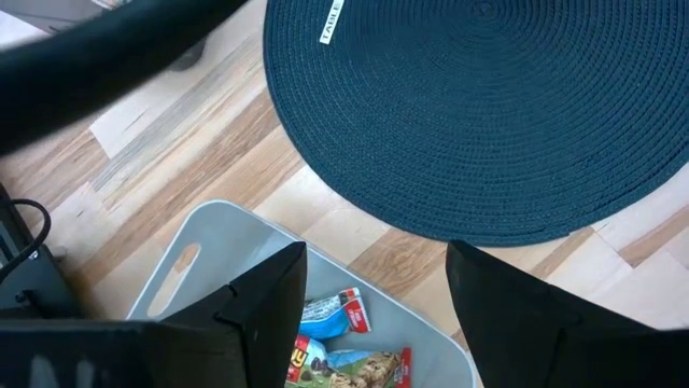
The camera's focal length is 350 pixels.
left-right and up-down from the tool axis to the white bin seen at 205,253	Left 114 millimetres, then down 69 millimetres.
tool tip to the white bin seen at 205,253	184 millimetres.
